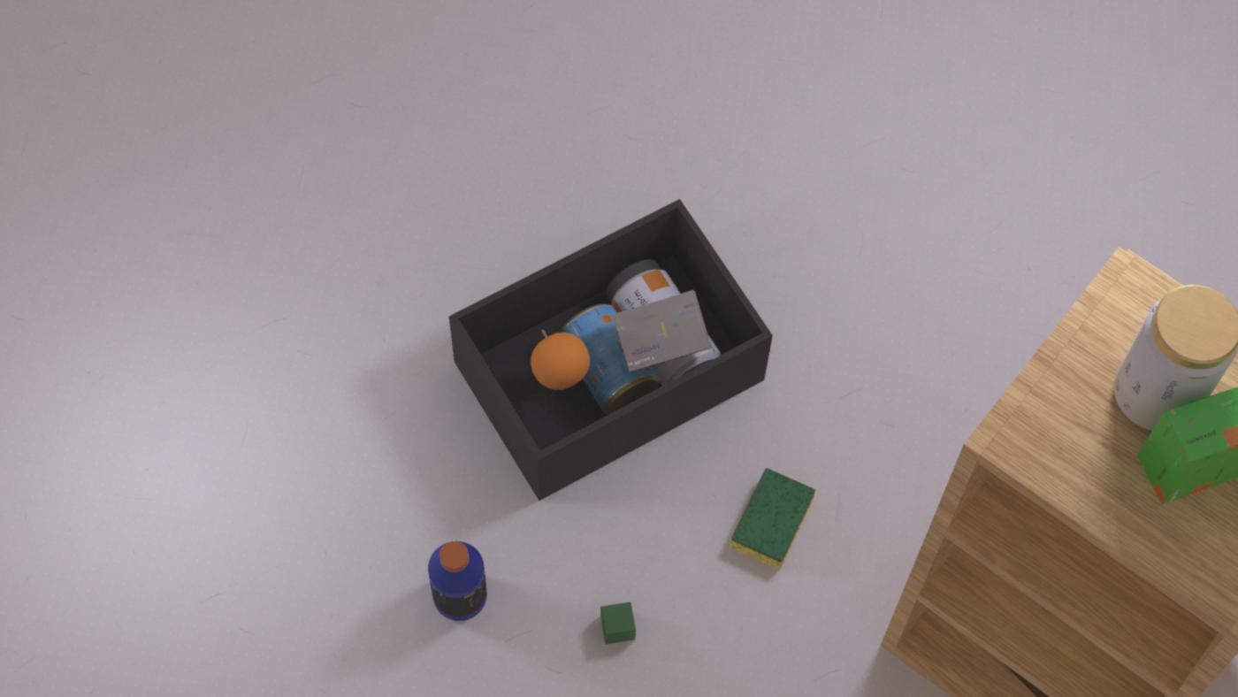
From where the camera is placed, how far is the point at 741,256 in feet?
8.503

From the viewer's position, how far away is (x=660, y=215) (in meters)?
2.477

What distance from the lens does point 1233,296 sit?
258.0 centimetres

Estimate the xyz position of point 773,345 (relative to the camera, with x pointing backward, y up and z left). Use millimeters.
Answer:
(-2542, 4, -180)

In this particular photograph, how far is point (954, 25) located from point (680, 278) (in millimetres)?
504

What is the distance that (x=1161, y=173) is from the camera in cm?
265.1

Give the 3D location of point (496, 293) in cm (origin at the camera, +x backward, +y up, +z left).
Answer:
(-243.0, 6.2, 13.7)

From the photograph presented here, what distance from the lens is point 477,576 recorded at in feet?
7.586

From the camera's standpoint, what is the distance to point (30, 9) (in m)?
2.723

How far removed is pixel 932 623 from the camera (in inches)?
93.80

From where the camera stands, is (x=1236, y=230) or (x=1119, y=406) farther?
(x=1236, y=230)

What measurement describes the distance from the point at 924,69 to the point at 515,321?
2.055 feet

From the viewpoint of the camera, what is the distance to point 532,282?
2.442 m

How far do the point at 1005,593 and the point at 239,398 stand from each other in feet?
2.952

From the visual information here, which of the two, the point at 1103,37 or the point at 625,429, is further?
the point at 1103,37

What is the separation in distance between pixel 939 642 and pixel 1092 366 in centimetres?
55.9

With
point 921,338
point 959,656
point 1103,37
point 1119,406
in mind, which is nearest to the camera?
point 1119,406

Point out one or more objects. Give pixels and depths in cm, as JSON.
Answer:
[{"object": "can", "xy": [608, 360], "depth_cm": 244.6}, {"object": "bottle", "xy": [457, 580], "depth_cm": 230.0}]
